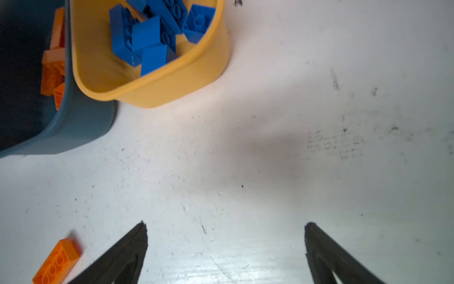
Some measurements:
- Turn the photo upside down with a half-turn. Is the blue brick at 152,33 then to the right or left of the orange brick at 52,272?
- Left
- Working rightmost-first in the camera view, which should be grasped before the other, the blue lego at 201,15 or the orange brick at 52,272?
- The blue lego
